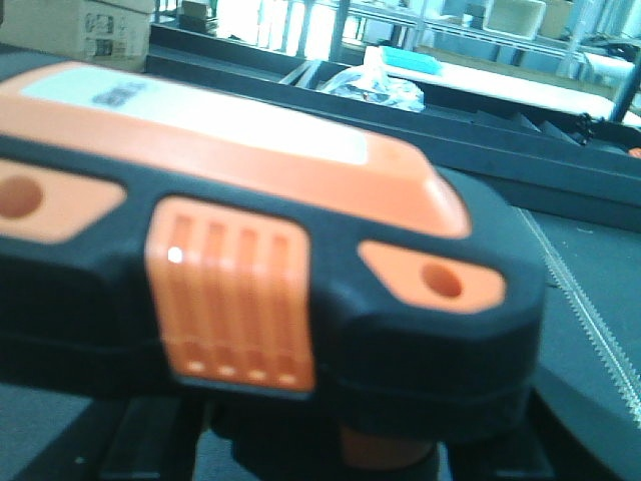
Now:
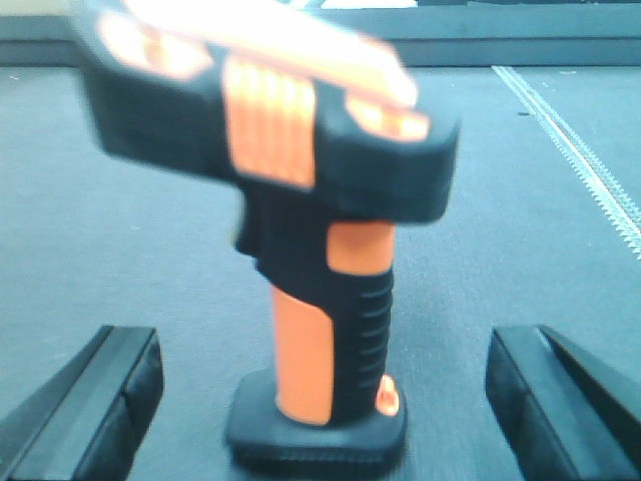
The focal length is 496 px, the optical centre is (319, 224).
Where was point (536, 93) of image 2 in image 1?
[559, 256]
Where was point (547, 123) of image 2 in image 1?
[576, 305]
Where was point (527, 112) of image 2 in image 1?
[555, 284]
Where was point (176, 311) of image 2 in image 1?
out of view
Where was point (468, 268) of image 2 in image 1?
out of view
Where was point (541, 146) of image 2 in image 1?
[575, 340]
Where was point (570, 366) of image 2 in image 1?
on the gripper
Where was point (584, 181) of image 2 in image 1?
[627, 406]
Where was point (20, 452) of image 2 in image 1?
out of view
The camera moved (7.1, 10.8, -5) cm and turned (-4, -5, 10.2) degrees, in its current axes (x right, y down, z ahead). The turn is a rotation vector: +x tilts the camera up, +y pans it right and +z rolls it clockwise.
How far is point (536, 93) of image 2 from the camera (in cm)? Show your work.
Same point in image 1: (559, 256)
Lens distortion: small
Corrected for the turn = (559, 256) rotated by (4, 5, -10.2) degrees = (614, 173)
Shift in y = 173 - 93 = 80 px
Pixels from centre = 173 - 224 = -51 px
Depth = (focal length × move down - pixels from centre × move ahead) / shift = (496 × 10.8 - (-51) × (-5)) / 80 = (5356.8 - 255) / 80 = 5101.8 / 80 = 63.8 cm
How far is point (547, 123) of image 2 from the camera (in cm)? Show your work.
Same point in image 1: (576, 305)
Lens distortion: small
Corrected for the turn = (576, 305) rotated by (4, 5, -10.2) degrees = (640, 221)
Shift in y = 221 - 123 = 98 px
Pixels from centre = 221 - 224 = -3 px
Depth = (focal length × move down - pixels from centre × move ahead) / shift = (496 × 10.8 - (-3) × (-5)) / 98 = (5356.8 - 15) / 98 = 5341.8 / 98 = 54.5 cm
